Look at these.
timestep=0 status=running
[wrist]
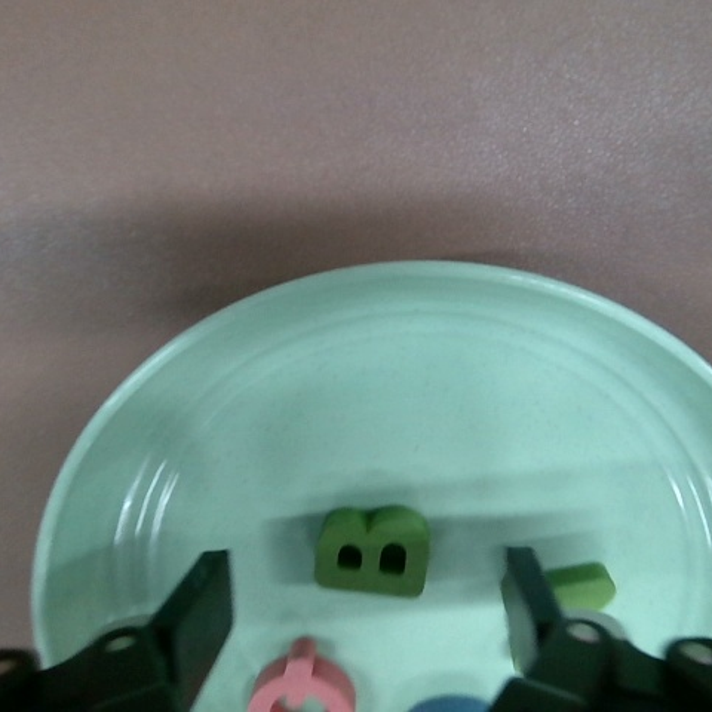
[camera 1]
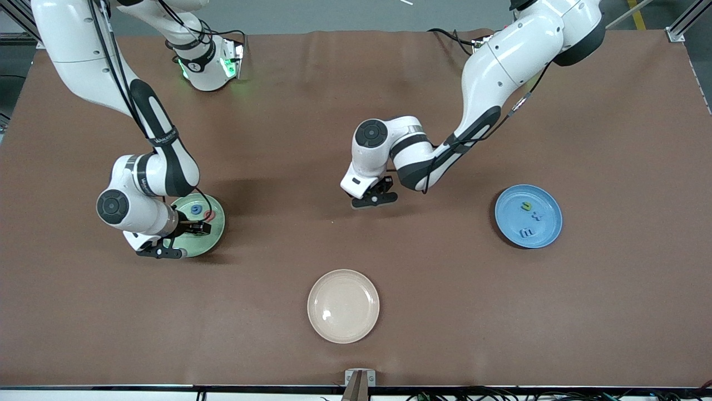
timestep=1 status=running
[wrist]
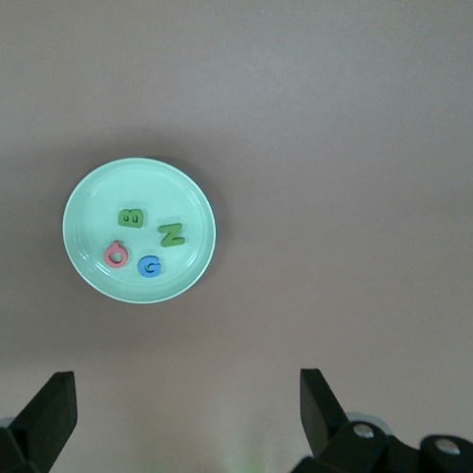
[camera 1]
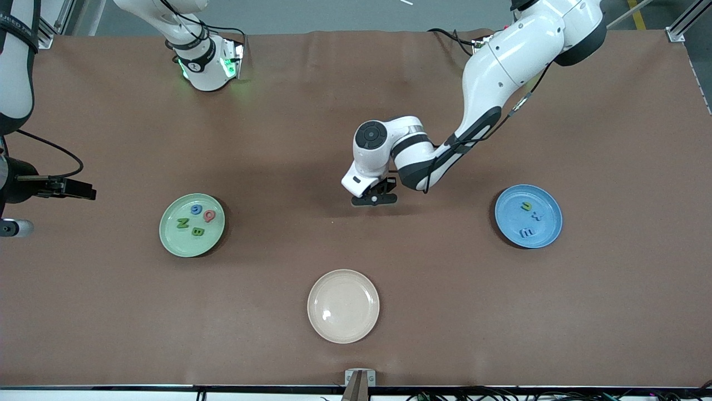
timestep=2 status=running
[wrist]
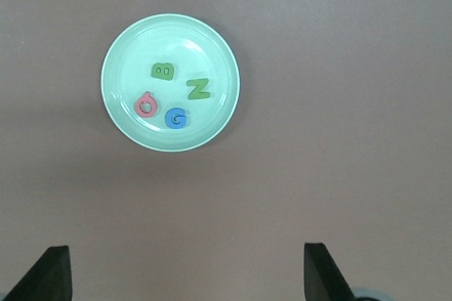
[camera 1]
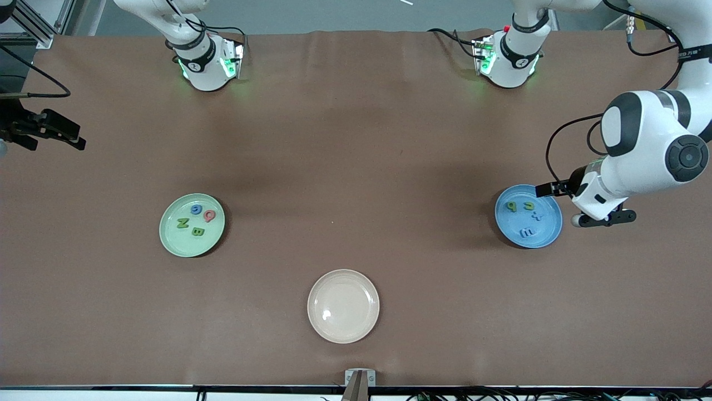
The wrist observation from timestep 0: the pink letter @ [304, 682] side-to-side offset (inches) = left: 0.8
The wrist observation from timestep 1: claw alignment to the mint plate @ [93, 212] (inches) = left: 5.7 / up: 2.1
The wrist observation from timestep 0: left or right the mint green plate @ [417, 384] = right
